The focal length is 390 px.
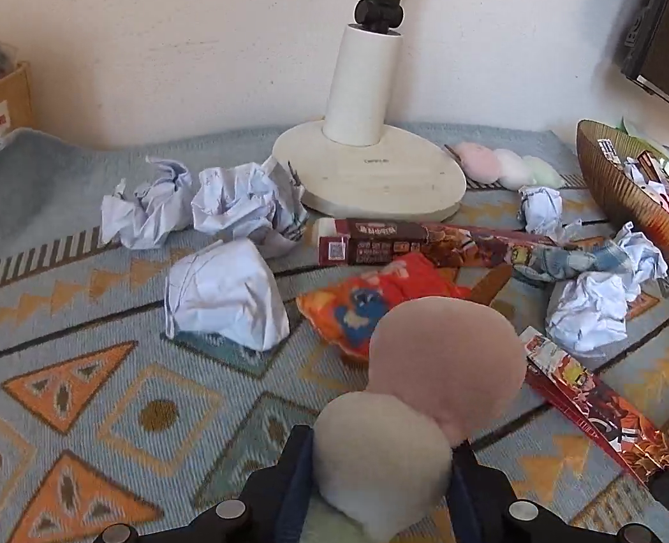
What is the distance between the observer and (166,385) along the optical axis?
163 millimetres

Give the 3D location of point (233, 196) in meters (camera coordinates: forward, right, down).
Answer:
(0.215, -0.057, -0.043)

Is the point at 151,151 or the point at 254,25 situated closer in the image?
the point at 254,25

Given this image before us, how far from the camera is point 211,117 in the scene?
330 millimetres

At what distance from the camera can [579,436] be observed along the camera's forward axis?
16.5 cm

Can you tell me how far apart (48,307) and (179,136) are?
0.202 m

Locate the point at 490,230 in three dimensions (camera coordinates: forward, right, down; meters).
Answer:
(0.254, 0.106, -0.031)

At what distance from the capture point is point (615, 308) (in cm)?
18.3

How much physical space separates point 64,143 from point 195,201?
15.0 cm

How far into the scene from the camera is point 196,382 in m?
0.167

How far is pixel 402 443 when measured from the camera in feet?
0.301

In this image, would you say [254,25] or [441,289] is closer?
[441,289]

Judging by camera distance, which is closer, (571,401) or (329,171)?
(571,401)

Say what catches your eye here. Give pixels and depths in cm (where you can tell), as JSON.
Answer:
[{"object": "three-ball plush dango toy", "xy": [416, 393], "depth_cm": 9.9}, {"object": "orange snack bag", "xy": [379, 302]}]

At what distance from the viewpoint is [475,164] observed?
1.060 ft

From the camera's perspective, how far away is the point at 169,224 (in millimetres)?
206

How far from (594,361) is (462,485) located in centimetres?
18.4

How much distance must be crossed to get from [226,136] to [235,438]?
0.271 meters
